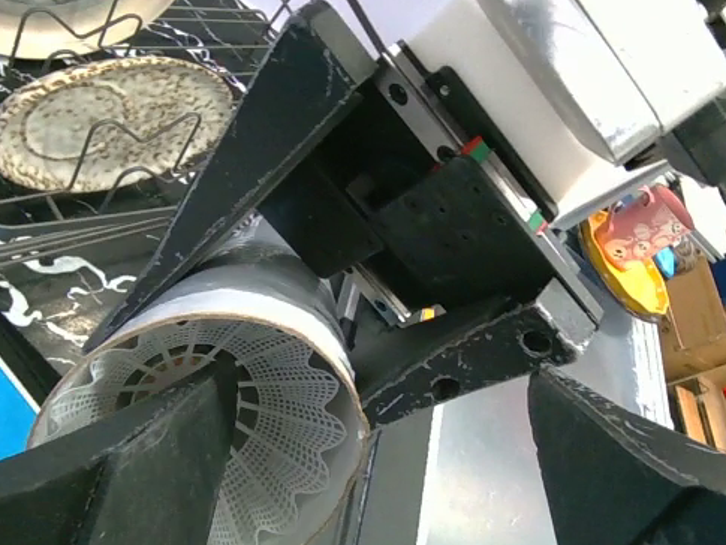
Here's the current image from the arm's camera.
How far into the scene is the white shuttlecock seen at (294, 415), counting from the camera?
13.6 centimetres

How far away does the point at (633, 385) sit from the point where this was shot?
82.9 centimetres

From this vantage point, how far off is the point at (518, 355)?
15.8 centimetres

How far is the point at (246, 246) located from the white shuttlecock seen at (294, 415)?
7.9 centimetres

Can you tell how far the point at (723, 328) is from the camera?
232.3 centimetres

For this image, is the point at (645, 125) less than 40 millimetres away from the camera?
No

